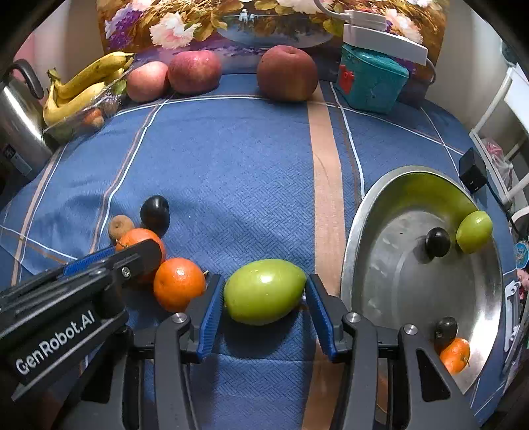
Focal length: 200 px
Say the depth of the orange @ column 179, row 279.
Approx. 11.1 centimeters
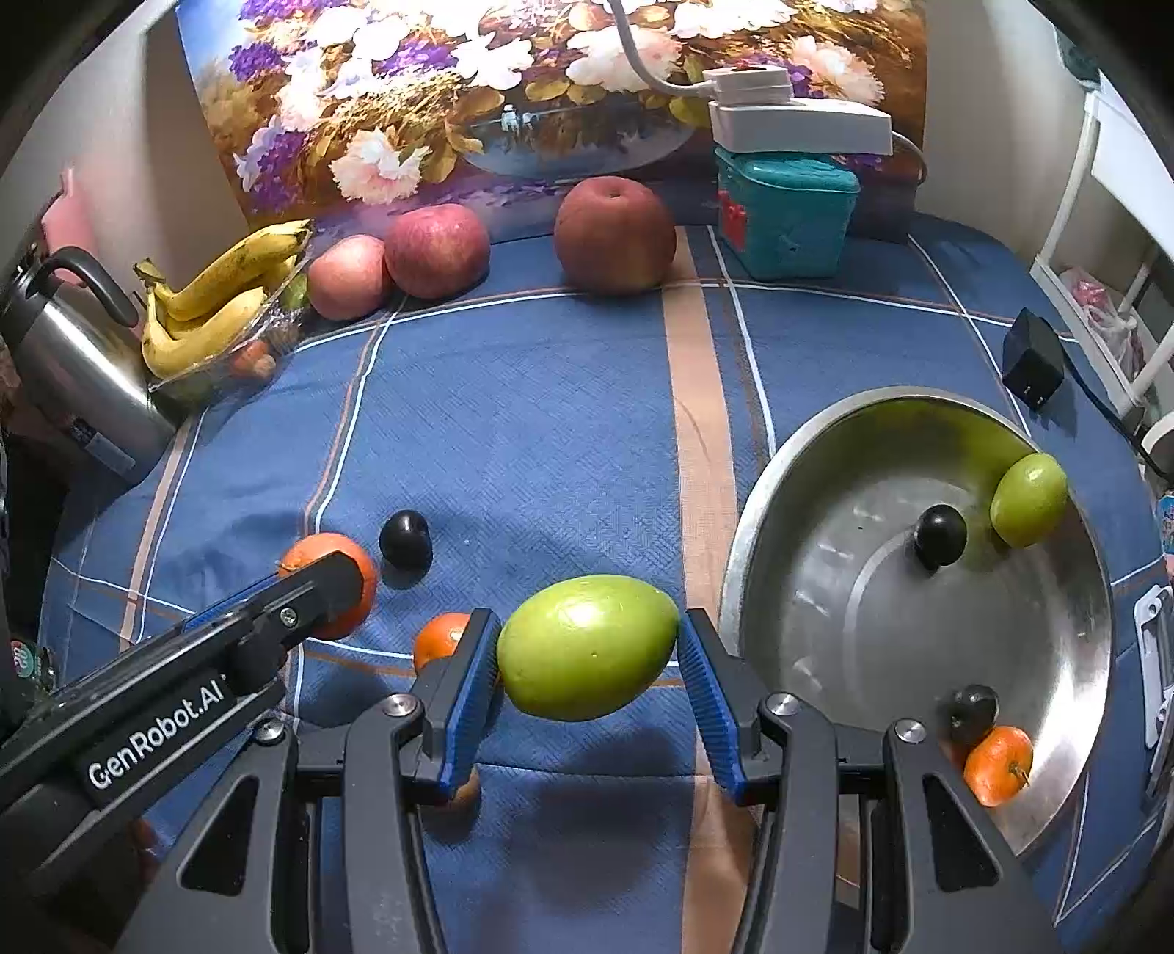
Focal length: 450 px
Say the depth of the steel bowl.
Approx. 17.1 centimeters
